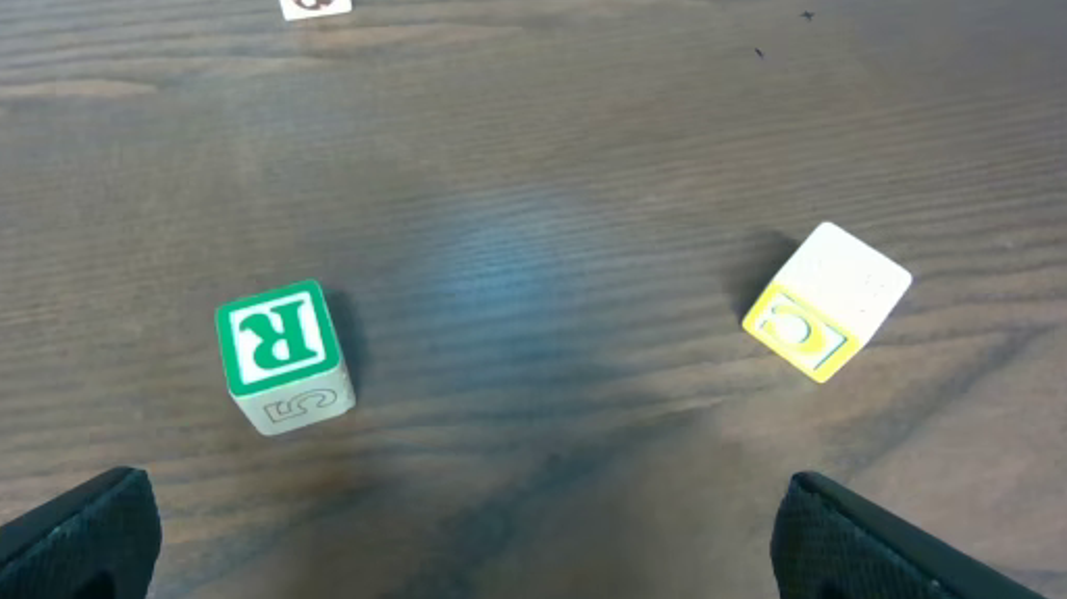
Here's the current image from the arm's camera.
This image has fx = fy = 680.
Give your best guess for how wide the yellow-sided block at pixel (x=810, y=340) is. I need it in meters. 0.029 m
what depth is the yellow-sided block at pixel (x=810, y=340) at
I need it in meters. 0.198 m
